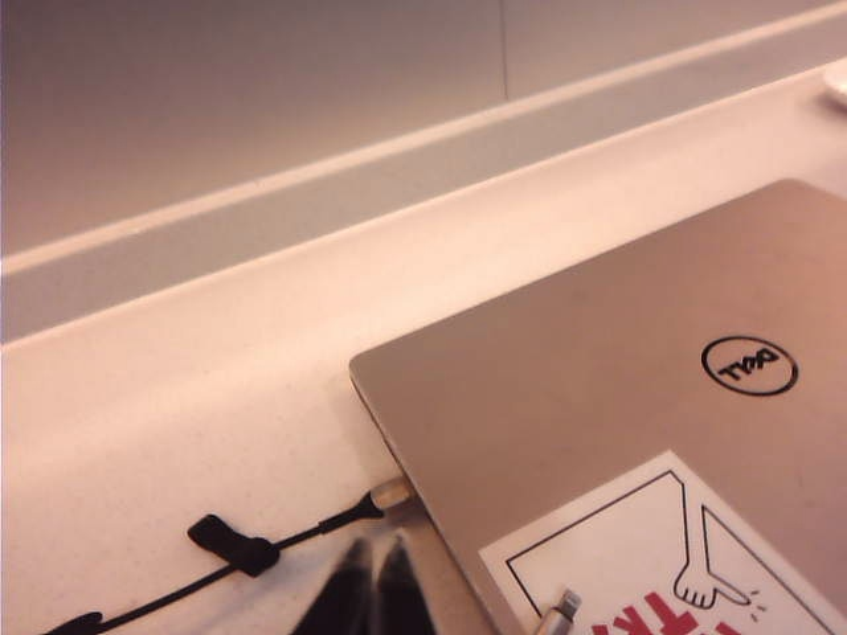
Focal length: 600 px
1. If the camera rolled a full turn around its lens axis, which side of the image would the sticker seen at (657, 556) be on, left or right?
right
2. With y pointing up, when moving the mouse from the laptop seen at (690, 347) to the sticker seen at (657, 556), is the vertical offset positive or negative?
negative
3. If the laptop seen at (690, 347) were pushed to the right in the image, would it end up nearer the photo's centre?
no
